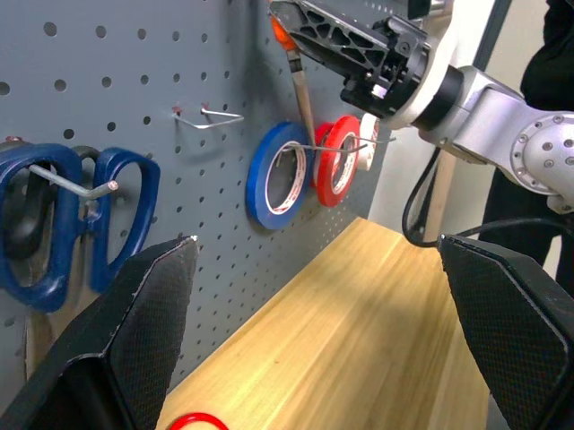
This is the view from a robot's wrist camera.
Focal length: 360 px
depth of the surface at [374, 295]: 51.9 centimetres
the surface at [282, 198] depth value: 40.0 centimetres
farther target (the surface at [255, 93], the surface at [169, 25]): The surface at [255, 93]
